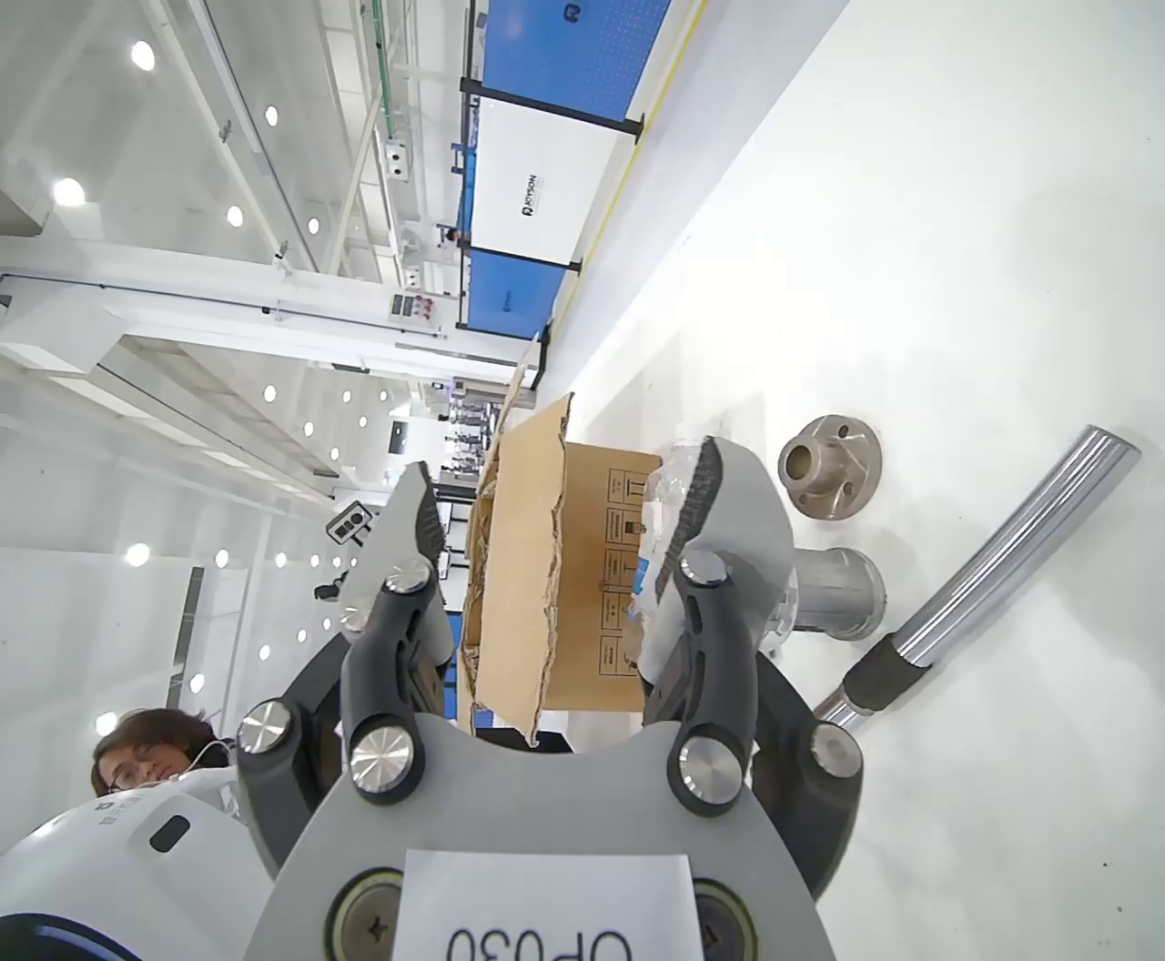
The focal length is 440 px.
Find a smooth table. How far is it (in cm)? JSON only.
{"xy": [955, 271], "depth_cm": 16.8}
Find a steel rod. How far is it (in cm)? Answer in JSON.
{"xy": [1003, 535], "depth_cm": 13.8}
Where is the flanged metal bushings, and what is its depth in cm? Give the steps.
Location: (825, 468)
Edges: (803, 430), (863, 506)
Apparent span = sqrt((863 - 803)^2 + (506 - 430)^2) = 97 px
Actual span ≈ 4.6 cm
Distance = focal length * actual span / apparent span = 440 * 4.6 / 97 = 20.9 cm
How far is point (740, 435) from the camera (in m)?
0.311
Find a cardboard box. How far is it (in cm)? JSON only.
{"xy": [517, 564], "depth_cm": 33.1}
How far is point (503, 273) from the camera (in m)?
3.857
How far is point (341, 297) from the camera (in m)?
3.637
